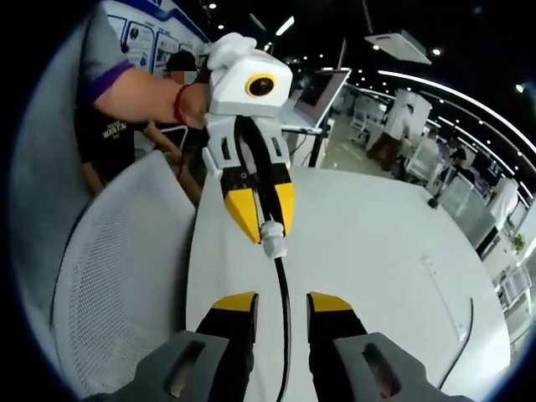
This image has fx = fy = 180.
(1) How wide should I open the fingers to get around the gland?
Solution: 18 millimeters
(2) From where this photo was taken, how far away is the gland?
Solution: 133 millimeters
